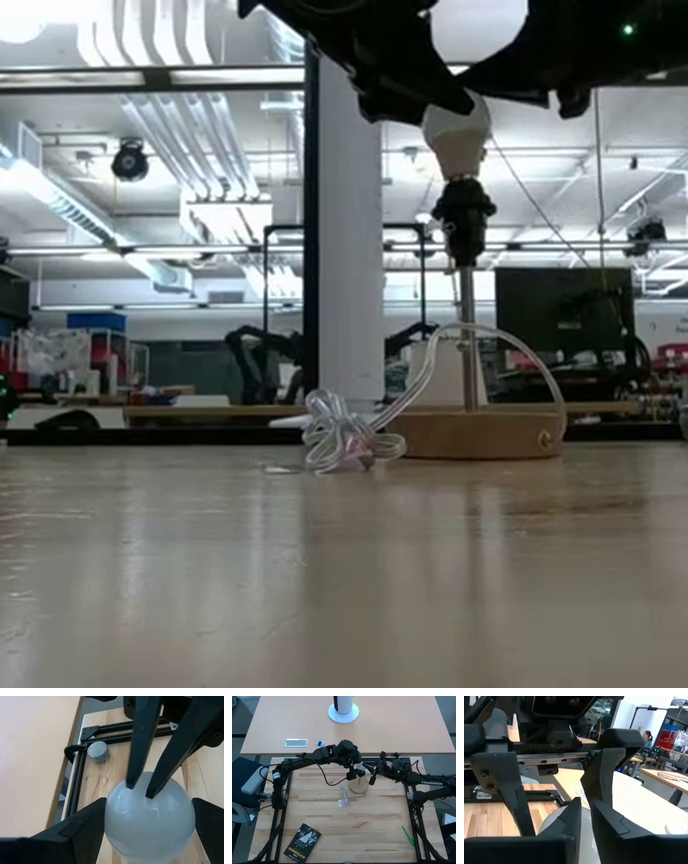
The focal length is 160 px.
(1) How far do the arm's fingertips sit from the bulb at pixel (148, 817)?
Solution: 1.9 cm
